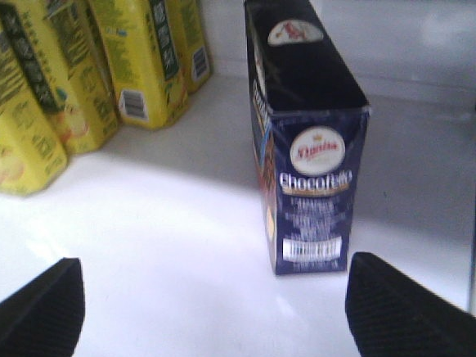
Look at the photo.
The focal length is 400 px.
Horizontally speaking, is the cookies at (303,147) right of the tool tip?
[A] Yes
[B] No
[A] Yes
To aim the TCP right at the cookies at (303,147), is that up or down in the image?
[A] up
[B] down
[A] up
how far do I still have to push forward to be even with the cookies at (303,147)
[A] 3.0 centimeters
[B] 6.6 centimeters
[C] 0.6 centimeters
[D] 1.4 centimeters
[B] 6.6 centimeters
